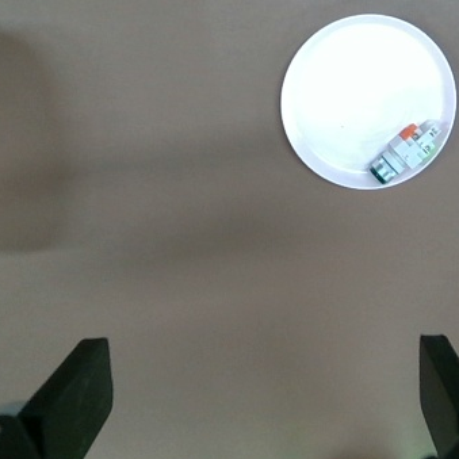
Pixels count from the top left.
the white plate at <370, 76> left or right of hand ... Right
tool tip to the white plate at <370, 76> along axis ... 41.2 centimetres
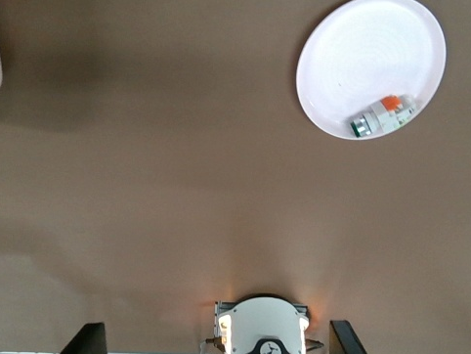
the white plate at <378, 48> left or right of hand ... Right
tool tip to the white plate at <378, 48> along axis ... 33.1 centimetres
